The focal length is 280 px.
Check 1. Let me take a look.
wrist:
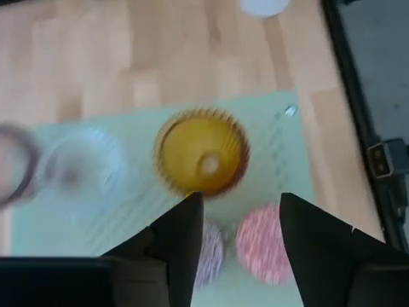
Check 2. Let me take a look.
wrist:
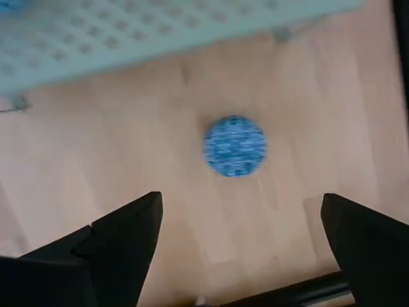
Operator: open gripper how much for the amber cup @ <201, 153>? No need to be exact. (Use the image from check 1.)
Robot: 0.07 m
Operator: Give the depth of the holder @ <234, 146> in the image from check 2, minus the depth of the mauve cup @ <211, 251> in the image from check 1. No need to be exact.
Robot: 0.05 m
